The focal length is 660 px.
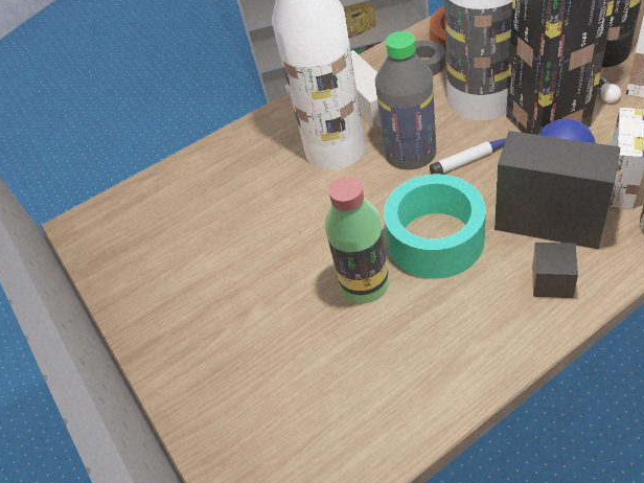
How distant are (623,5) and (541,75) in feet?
0.60

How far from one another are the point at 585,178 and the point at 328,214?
24.1cm

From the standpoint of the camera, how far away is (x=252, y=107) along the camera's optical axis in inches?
87.30

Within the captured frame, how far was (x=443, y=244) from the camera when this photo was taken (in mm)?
643

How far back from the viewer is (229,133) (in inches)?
34.70

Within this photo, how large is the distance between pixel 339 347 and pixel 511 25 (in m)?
0.40

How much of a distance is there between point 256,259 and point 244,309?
6.6 centimetres

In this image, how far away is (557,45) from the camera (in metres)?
0.67

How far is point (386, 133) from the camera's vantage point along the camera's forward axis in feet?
2.48

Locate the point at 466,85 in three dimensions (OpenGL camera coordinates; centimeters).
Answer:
(17.4, 18.8, -78.5)

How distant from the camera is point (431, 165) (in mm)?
762

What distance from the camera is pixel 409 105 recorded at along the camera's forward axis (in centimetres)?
70.9

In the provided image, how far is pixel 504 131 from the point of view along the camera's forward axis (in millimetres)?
799

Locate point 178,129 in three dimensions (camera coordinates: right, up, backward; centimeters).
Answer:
(-46.8, 36.7, -220.6)

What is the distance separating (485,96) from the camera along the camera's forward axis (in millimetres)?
789

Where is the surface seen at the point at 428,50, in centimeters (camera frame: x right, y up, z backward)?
(14.7, 26.4, -90.8)
